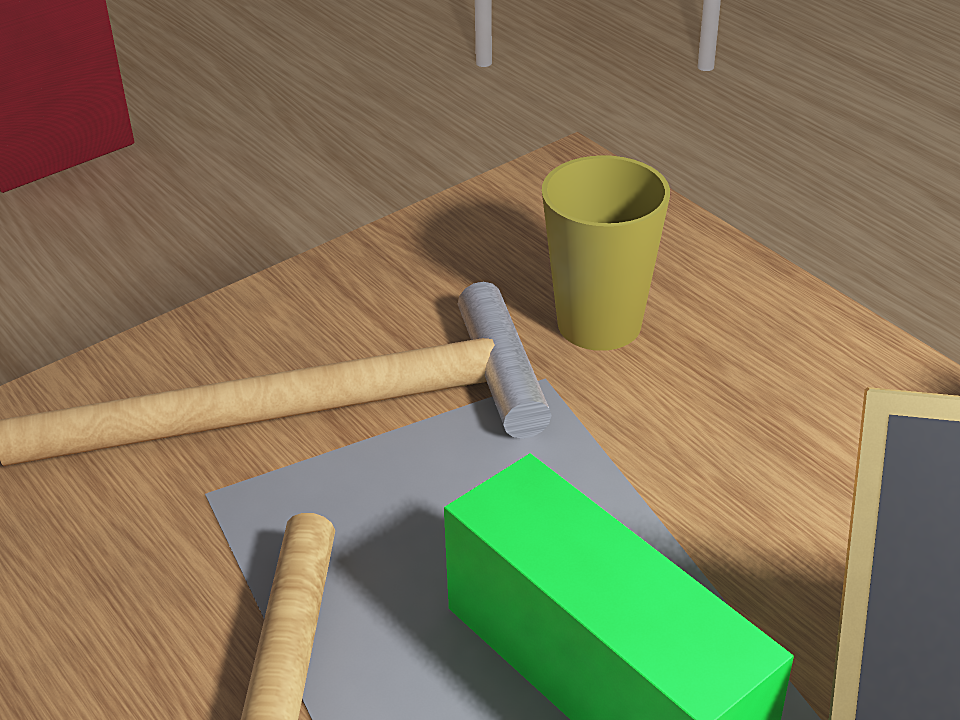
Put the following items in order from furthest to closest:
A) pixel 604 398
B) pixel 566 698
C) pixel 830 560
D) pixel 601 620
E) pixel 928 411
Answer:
pixel 604 398 → pixel 830 560 → pixel 566 698 → pixel 601 620 → pixel 928 411

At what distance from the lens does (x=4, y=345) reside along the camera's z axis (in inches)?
73.33

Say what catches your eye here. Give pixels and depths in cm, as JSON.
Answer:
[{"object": "cup", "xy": [603, 253], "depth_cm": 77.4}]

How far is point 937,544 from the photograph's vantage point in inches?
21.22

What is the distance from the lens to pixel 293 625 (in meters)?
0.64

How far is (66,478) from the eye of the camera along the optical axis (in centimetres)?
75.6

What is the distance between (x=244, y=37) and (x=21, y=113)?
0.54 m

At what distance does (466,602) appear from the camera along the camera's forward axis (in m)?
0.66

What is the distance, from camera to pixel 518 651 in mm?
641

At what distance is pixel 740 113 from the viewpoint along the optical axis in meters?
2.29

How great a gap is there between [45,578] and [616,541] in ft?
0.95

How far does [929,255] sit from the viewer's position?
1.98 meters

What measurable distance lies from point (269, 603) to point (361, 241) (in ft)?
1.06

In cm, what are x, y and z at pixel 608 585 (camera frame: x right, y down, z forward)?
(5.5, 9.6, 59.8)

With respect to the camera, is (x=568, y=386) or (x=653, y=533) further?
(x=568, y=386)

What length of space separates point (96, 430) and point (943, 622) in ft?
1.45

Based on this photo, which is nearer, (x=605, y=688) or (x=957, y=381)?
(x=605, y=688)

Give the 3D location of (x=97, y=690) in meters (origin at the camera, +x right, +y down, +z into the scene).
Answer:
(-0.176, 0.153, 0.649)
